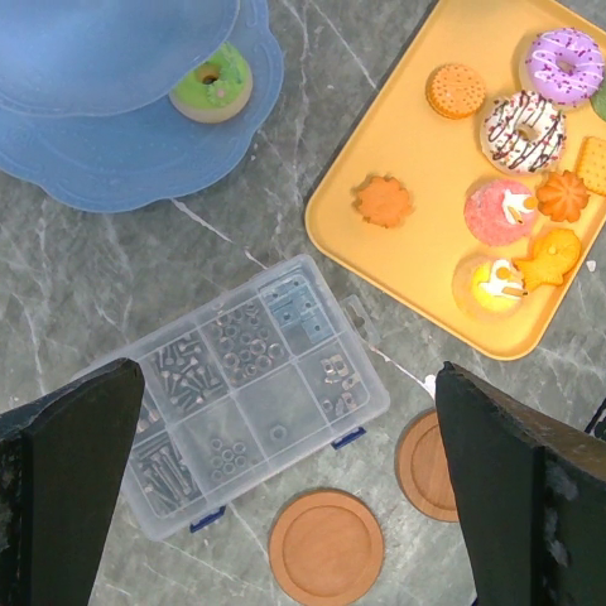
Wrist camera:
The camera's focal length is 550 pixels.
> Checking: how far is the purple doughnut located at (x=563, y=47) from my camera right now (centimetres)? Roughly is fine. Leave out the unit.
46
> does the tool need to go right to center on the purple doughnut located at (x=563, y=47)
Yep.
